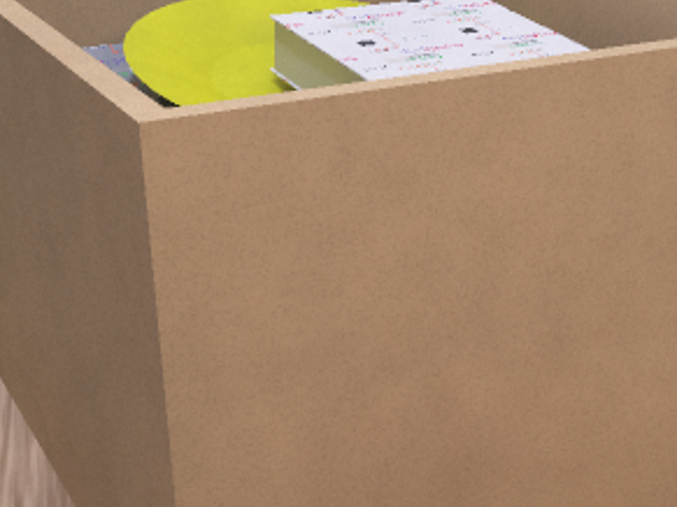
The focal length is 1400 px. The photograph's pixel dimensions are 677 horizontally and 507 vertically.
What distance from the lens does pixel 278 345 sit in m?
0.481

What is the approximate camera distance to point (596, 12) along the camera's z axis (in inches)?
27.66

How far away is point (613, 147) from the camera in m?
0.514

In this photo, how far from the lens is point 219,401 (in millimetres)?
479

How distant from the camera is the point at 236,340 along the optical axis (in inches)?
18.66

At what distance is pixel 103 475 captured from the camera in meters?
0.585
